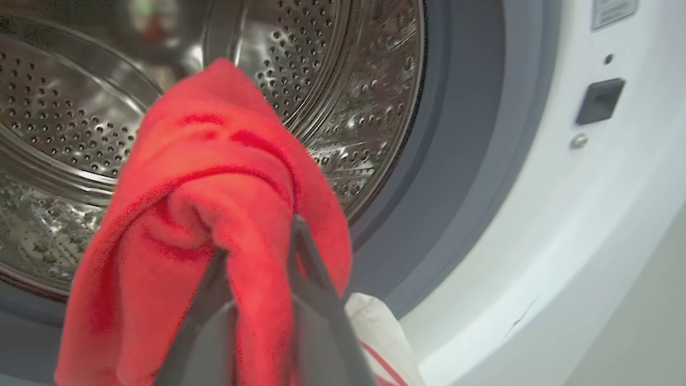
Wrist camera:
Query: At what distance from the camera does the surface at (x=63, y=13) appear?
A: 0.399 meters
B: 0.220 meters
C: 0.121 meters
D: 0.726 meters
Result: A
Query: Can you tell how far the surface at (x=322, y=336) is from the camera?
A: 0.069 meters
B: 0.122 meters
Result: A
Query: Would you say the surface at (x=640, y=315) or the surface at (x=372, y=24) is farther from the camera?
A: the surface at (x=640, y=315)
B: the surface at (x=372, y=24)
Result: A
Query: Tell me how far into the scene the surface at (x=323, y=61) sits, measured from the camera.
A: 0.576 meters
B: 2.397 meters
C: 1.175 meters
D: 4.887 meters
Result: A
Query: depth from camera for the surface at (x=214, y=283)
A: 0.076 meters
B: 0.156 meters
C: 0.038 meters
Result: A
